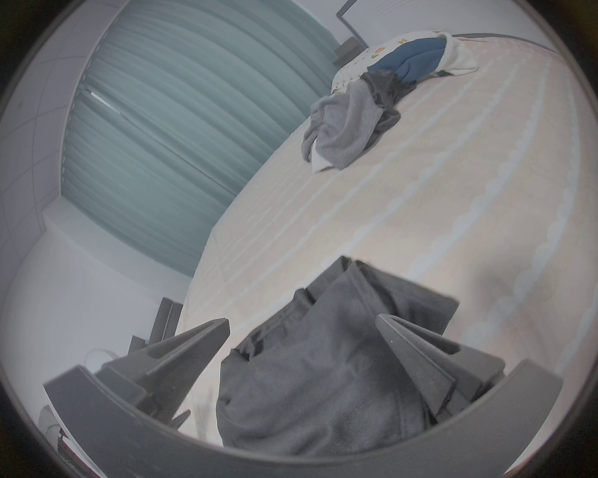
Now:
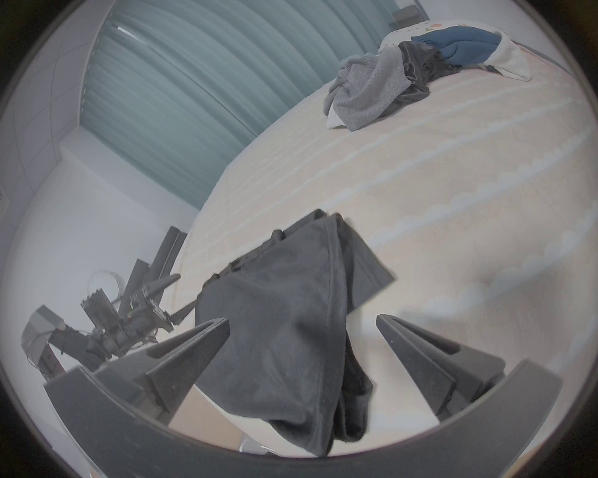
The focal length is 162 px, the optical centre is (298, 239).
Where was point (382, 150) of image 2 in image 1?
[382, 180]
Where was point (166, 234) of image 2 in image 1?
[159, 306]
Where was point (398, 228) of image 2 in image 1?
[435, 252]
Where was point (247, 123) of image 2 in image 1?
[223, 183]
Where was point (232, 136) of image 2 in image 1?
[212, 198]
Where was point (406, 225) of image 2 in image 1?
[441, 246]
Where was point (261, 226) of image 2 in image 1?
[273, 288]
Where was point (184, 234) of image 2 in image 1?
[179, 305]
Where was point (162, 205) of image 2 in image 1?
[151, 276]
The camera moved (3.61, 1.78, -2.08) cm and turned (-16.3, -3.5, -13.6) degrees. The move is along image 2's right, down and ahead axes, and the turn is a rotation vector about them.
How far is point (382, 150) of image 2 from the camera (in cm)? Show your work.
Same point in image 1: (382, 180)
Lens distortion: too large to triangulate
Depth by eye ≈ 19.0 cm
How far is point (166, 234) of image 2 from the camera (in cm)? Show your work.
Same point in image 1: (159, 306)
Lens distortion: too large to triangulate
Depth by eye ≈ 187.7 cm
